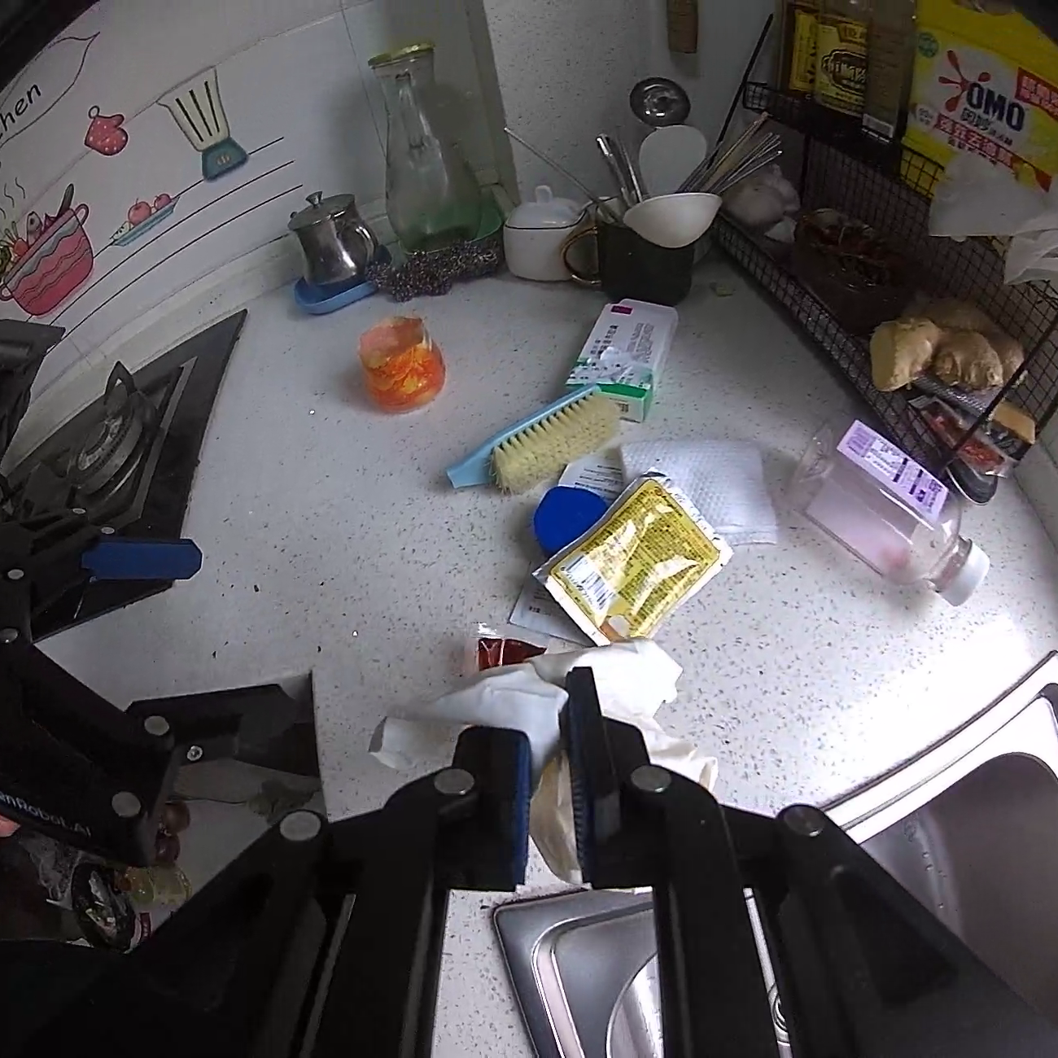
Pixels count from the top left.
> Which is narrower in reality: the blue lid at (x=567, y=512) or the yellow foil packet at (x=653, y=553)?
the blue lid
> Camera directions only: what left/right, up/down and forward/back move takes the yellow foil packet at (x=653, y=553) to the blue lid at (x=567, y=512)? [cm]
left: 4.7 cm, up: 2.3 cm, forward: 1.2 cm
